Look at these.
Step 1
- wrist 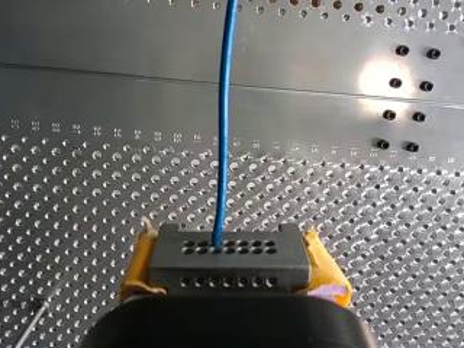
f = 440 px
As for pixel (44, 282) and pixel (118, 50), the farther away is pixel (44, 282).
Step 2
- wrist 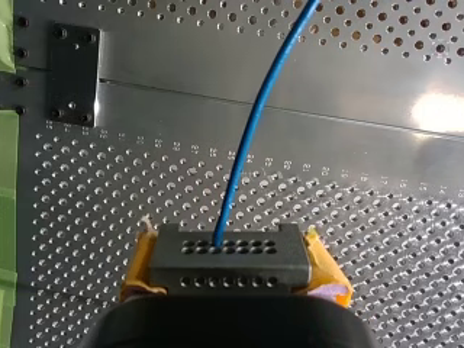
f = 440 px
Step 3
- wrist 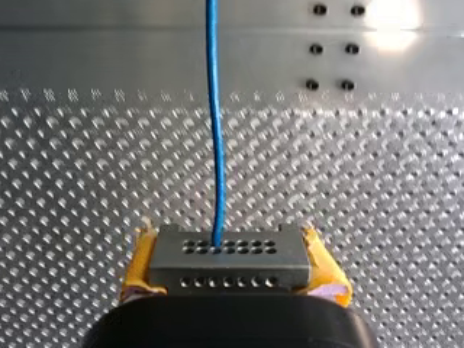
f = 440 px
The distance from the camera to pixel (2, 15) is 352mm.
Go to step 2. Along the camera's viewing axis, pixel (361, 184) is 460mm out.
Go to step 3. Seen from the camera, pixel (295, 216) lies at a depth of 429mm.
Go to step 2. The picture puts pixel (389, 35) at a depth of 423mm.
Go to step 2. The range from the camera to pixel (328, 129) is 449mm.
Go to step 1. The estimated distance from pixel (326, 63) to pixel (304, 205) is 145mm.
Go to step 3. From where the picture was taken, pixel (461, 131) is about 400mm away.
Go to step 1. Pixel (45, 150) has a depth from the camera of 437mm.
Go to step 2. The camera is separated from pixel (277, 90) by 444mm.
